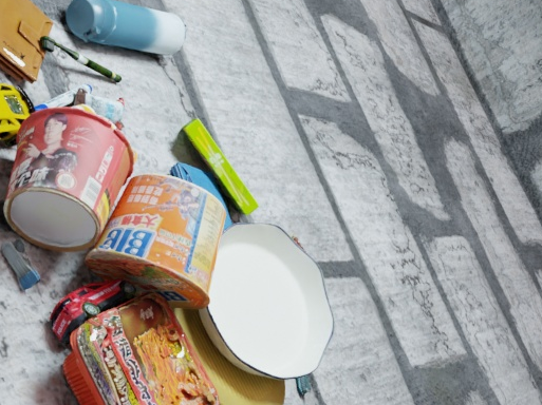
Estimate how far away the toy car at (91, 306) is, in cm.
107.0
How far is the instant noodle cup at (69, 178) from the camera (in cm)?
106.5
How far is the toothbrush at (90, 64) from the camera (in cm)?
128.7
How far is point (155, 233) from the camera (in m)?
1.053
